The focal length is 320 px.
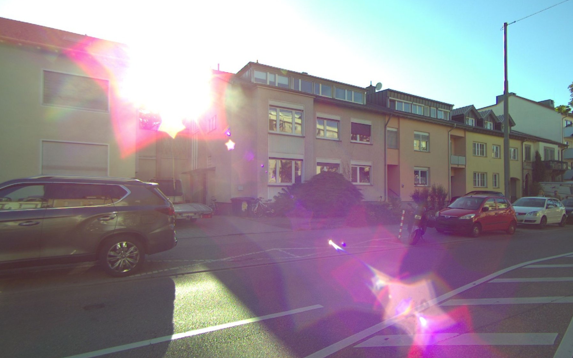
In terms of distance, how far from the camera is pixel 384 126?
26.0 m

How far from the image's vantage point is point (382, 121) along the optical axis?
26.0 metres

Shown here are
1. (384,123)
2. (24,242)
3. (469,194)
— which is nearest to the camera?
(24,242)

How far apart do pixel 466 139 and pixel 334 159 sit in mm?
17014

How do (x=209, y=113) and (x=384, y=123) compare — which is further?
(x=384, y=123)

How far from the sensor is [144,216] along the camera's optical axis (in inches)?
239

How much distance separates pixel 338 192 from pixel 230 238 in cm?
1022

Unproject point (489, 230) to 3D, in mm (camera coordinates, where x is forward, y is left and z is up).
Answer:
(13279, -8485, -2070)

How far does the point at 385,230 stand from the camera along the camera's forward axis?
12.6 m

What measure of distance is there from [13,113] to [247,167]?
37.4 ft

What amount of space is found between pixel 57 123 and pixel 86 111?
51.8 inches

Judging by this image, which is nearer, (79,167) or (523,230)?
(523,230)

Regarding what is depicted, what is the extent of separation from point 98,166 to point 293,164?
38.7 ft

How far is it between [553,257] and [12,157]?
19.6 metres

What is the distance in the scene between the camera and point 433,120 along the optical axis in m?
28.9

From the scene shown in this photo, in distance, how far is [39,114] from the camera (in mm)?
14418

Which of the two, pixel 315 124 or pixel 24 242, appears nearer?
pixel 24 242

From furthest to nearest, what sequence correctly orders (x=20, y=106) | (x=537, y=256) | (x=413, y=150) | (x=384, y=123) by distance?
(x=413, y=150)
(x=384, y=123)
(x=20, y=106)
(x=537, y=256)

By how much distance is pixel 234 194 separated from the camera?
62.8ft

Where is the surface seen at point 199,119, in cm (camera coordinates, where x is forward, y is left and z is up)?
(2359, 653, 427)

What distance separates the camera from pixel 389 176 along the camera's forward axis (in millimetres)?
27418

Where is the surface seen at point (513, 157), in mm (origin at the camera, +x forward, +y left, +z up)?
(37008, -26285, 2434)

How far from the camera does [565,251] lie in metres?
8.27
